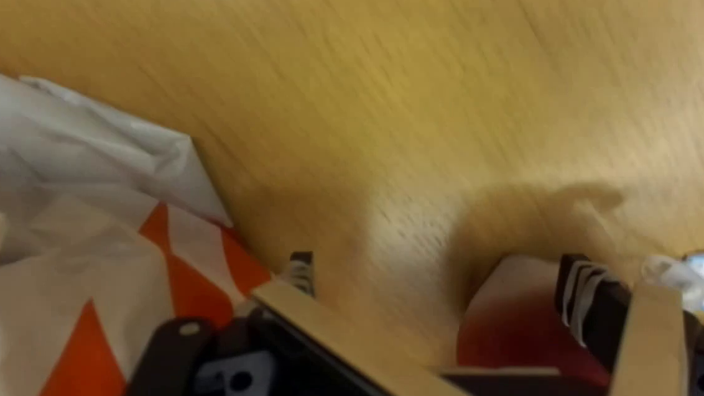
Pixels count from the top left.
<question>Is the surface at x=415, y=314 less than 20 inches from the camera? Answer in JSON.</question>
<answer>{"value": true}</answer>
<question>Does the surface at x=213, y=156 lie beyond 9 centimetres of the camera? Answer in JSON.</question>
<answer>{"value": true}</answer>
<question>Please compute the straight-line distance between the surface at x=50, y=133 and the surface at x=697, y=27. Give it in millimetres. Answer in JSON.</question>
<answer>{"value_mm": 239}</answer>
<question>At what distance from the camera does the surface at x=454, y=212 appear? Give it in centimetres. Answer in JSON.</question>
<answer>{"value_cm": 19.2}</answer>
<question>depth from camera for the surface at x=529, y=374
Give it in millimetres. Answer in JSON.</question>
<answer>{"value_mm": 94}</answer>
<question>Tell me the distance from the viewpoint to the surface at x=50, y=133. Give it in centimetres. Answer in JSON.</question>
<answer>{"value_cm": 18.4}</answer>
